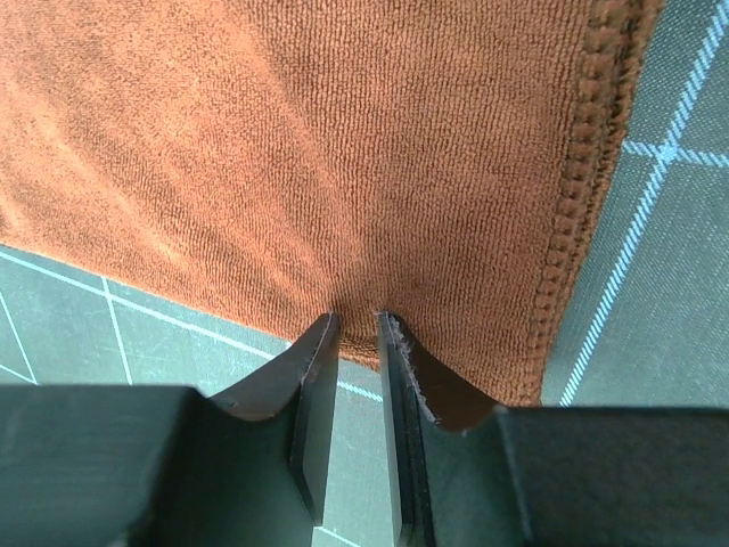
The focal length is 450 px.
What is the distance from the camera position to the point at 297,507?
0.243 feet

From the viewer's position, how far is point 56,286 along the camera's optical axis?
0.803 ft

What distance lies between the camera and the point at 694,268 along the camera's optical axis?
11.1 cm

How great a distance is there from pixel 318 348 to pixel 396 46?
74 mm

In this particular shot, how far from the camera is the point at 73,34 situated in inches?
5.57

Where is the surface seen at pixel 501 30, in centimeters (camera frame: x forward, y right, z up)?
(9.5, 2.9, 5.2)

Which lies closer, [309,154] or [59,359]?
[309,154]

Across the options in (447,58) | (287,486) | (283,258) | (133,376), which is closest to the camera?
(287,486)

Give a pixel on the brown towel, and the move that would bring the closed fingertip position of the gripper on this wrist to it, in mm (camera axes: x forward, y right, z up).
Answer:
(286, 149), offset (-21, -20, 53)

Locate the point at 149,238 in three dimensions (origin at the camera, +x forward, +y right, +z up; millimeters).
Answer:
(166, -81, 13)

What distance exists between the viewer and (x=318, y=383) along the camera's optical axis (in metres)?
0.092

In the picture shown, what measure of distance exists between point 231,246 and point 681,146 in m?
0.131

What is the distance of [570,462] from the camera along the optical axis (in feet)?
0.103

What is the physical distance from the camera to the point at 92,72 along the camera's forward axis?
145mm

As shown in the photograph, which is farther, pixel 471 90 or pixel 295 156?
pixel 295 156

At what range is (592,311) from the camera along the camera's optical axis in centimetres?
12.6

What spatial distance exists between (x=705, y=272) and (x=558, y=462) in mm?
107

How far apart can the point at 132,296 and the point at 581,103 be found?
0.209m
